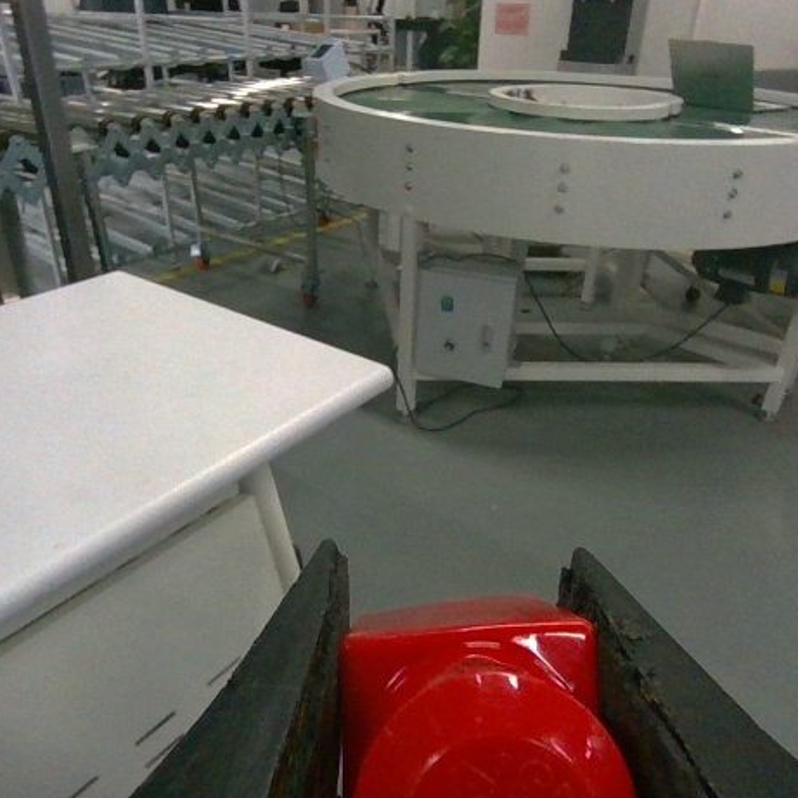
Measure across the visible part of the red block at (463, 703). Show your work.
True size ≈ 2.9 cm
Opposite edges: (343, 703), (598, 703)
Apparent size = 598 - 343 = 255 px
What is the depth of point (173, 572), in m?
0.71
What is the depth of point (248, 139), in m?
2.30
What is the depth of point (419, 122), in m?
1.62
